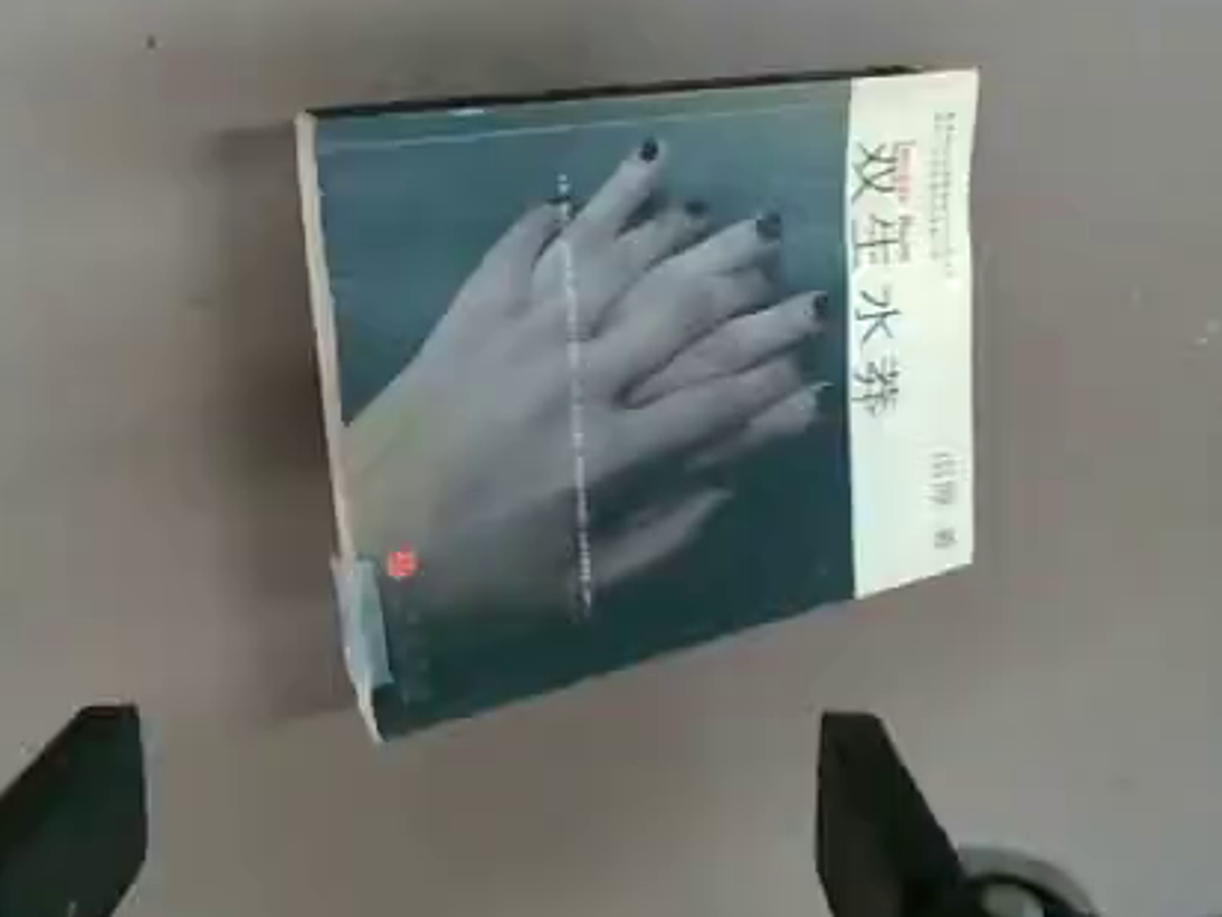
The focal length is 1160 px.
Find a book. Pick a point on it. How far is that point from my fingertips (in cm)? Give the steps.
Where the fingertips would meet: at (487, 728), depth: about 15.6 cm
Book: at (645, 330), depth: about 32.4 cm
Forward = object depth - fingertip depth = 32.4 - 15.6 = 16.8 cm
Right of the fingertips: about 3.5 cm
Down from the fingertips: about -5.7 cm
Distance = sqrt(forward^2 + right^2 + down^2) = sqrt(16.8^2 + 3.5^2 + (-5.7)^2) = 18.1 cm
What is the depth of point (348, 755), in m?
0.35
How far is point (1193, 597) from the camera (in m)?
0.47
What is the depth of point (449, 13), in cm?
30.6
